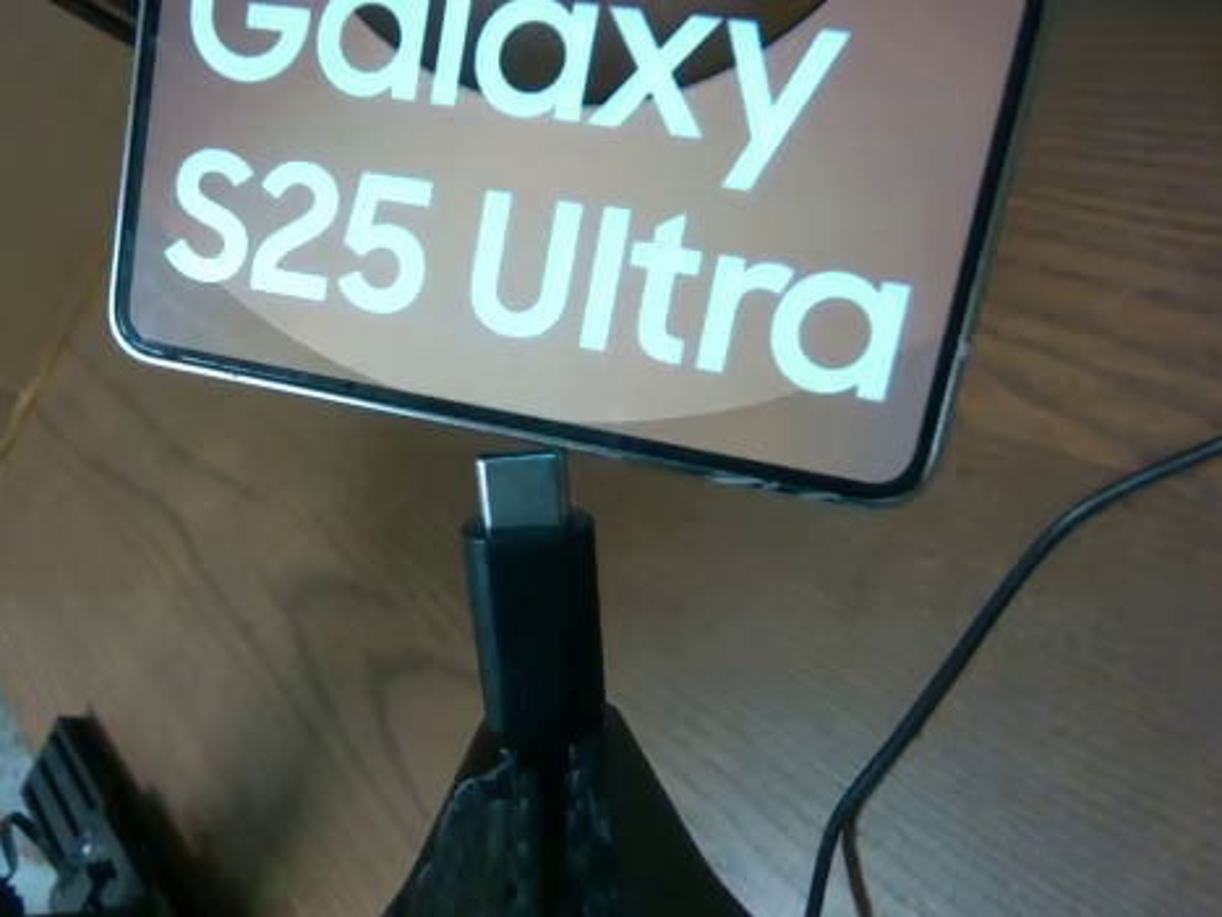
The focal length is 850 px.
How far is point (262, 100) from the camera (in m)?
0.075
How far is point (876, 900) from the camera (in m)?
0.272
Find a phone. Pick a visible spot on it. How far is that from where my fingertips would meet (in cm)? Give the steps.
Where the fingertips would meet: pixel (528, 778), depth ≈ 9.5 cm
Phone: pixel (594, 225), depth ≈ 7.0 cm
Forward = object depth - fingertip depth = 7.0 - 9.5 = -2.5 cm
Right of the fingertips ≈ 0.5 cm
Down from the fingertips ≈ -5.5 cm
Distance = √(forward² + right² + down²) = √((-2.5)² + 0.5² + (-5.5)²) = 6.1 cm
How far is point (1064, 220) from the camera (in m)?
0.302
